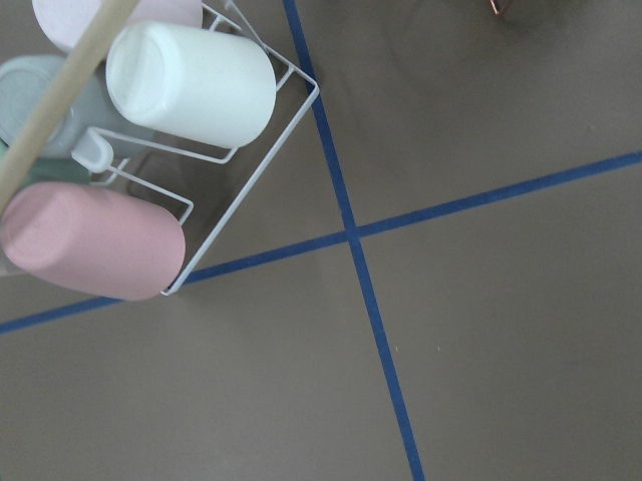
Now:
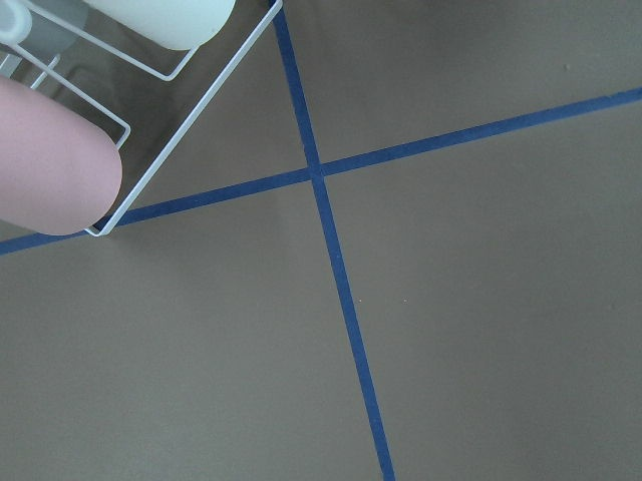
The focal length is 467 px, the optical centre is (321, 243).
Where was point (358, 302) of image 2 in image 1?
[394, 351]
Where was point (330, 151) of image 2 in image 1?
[365, 215]
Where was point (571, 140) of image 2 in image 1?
[597, 197]
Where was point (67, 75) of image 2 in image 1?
[143, 160]
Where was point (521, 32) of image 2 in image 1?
[542, 98]
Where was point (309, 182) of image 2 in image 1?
[346, 243]
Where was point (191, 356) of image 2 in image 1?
[247, 397]
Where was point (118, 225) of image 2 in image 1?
[184, 284]
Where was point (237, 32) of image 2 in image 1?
[280, 116]
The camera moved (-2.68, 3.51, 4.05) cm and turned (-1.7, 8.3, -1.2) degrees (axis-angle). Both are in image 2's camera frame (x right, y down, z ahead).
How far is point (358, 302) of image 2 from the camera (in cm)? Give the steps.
Same point in image 1: (394, 351)
Lens distortion: small
With the camera's turn undone = (394, 351) rotated by (1.7, -8.3, 1.2) degrees = (323, 336)
Shift in x = 323 − 358 = -35 px
Pixels from centre = 323 − 321 = 2 px
Depth = (focal length × move right − pixels from centre × move ahead) / shift = (467 × (-2.68) − 2 × 4.05) / (-35) = (-1251.56 − 8.1) / (-35) = -1259.66 / (-35) = 36.0 cm
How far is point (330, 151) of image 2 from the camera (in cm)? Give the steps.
Same point in image 1: (365, 215)
Lens distortion: small
With the camera's turn undone = (365, 215) rotated by (1.7, -8.3, 1.2) degrees = (298, 201)
Shift in y = 201 − 151 = 50 px
Pixels from centre = 201 − 243 = -42 px
Depth = (focal length × move down − pixels from centre × move ahead) / shift = (467 × 3.51 − (-42) × 4.05) / 50 = (1639.17 − (-170.1)) / 50 = 1809.27 / 50 = 36.2 cm
